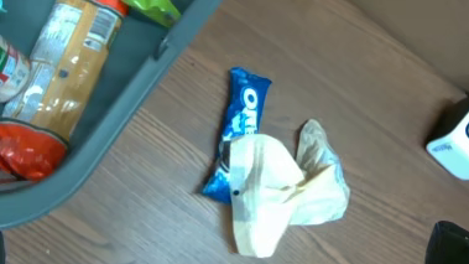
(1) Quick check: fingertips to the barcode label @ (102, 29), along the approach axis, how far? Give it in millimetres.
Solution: 422mm
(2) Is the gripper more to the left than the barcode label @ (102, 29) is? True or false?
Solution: False
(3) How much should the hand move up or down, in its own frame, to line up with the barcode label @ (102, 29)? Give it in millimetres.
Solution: Down 71mm
